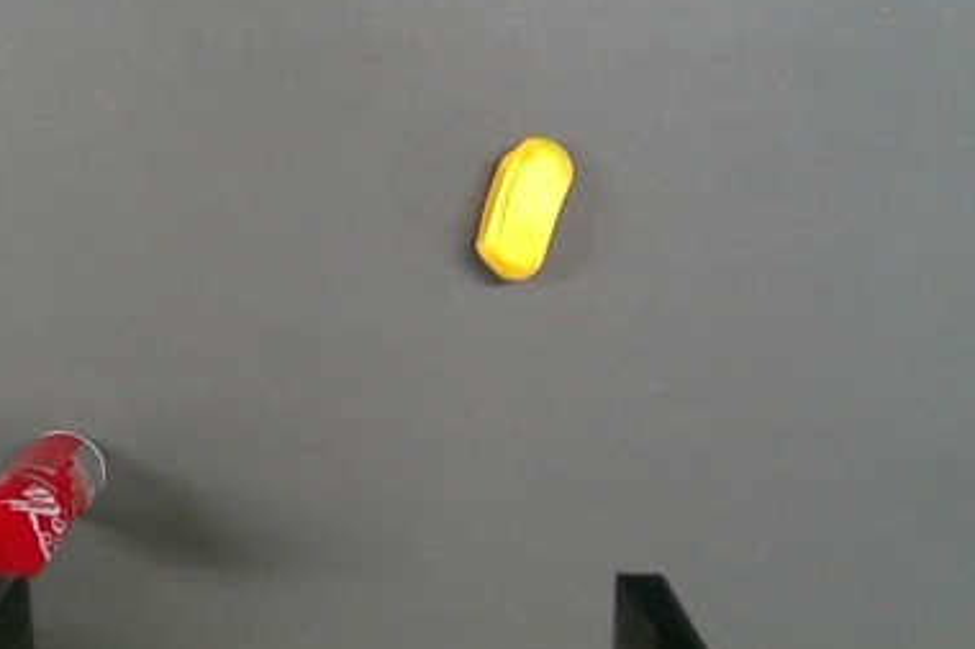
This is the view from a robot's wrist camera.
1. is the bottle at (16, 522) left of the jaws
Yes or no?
Yes.
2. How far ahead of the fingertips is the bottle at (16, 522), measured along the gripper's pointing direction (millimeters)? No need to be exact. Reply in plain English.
About 345 mm along the axis.
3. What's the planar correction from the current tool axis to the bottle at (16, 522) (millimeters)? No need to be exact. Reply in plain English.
It's 179 mm to the left and 131 mm down.
